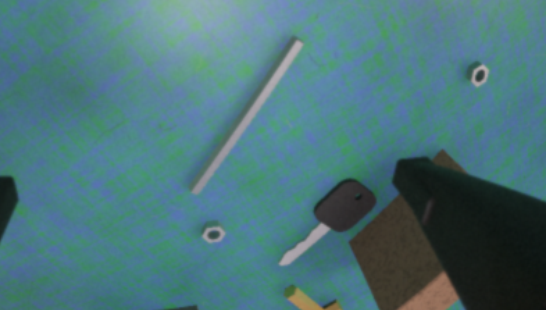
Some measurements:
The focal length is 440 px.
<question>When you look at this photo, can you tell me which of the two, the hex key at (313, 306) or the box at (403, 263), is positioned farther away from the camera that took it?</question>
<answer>hex key</answer>
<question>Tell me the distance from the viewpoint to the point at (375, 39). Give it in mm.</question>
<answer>171</answer>
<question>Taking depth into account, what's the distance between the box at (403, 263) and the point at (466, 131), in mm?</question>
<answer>72</answer>
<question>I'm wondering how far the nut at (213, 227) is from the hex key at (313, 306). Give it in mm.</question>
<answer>92</answer>
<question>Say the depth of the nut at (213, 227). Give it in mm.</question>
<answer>200</answer>
